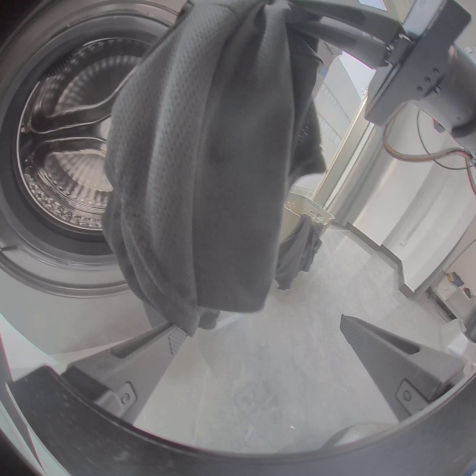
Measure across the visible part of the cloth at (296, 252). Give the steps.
Actual span ≈ 31.0 cm
Edge pixels: (278, 288), (312, 221)
Span in pixels = √((312 − 278)² + (288 − 221)²) = 75 px
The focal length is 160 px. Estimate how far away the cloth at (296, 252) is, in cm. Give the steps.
Depth = focal length × actual span ÷ span in pixels = 160 × 31.0 ÷ 75 = 66.1 cm
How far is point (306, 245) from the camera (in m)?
0.700
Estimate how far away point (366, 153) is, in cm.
157.2
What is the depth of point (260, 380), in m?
0.389
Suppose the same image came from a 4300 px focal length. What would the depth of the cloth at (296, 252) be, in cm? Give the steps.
Depth = focal length × actual span ÷ span in pixels = 4300 × 31.0 ÷ 75 = 1777.3 cm
